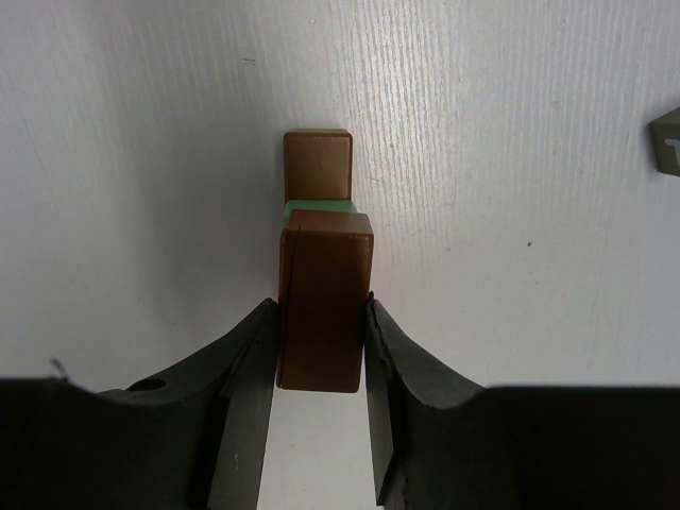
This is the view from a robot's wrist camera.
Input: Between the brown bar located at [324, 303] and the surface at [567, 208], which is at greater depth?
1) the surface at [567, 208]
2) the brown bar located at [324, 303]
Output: 1
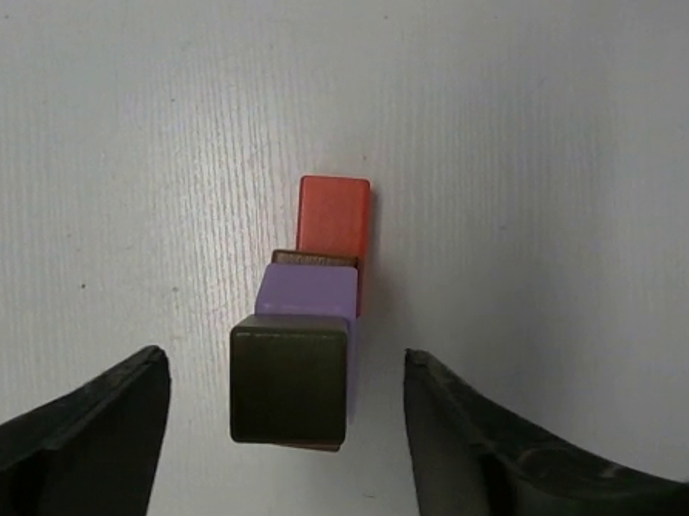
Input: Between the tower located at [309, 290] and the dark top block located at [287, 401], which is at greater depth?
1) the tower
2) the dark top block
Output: 1
